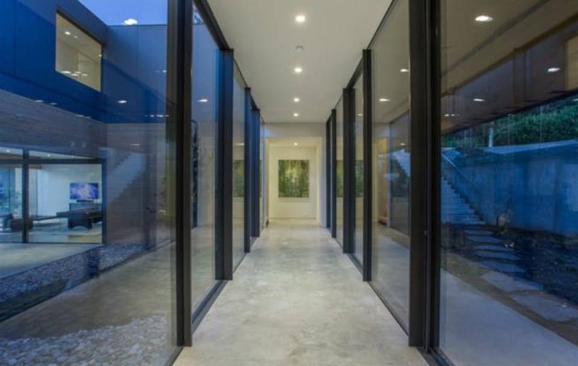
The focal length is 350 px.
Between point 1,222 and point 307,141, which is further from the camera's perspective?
point 307,141

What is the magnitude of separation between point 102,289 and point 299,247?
6.57 metres

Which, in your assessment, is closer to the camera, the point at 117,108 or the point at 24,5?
the point at 24,5

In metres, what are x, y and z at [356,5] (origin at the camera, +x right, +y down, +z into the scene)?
(0.75, -2.00, 3.95)

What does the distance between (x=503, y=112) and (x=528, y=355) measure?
137 centimetres

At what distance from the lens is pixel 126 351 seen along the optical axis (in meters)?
2.34

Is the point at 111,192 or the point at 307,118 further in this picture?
the point at 307,118

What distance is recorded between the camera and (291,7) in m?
4.00

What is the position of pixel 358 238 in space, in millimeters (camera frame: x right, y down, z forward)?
(1308, 1036, 6613)

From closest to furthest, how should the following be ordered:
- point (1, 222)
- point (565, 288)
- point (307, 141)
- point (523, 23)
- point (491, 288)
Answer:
point (1, 222)
point (565, 288)
point (523, 23)
point (491, 288)
point (307, 141)

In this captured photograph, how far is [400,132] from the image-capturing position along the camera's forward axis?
3.91 metres

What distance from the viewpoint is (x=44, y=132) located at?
1.28 metres

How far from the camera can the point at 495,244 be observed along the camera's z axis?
2.06 m

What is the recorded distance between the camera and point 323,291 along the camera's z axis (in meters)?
4.85

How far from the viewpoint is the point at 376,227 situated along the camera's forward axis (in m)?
4.98

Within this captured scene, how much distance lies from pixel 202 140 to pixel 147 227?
1893 millimetres

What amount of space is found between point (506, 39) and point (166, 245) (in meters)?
2.74

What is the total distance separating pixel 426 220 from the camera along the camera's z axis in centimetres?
314

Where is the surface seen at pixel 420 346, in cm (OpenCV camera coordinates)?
(118, 147, 316)

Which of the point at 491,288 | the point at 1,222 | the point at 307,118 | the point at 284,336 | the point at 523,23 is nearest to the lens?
the point at 1,222

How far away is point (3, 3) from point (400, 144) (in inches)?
139

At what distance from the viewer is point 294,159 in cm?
1572

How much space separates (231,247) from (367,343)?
2.75m
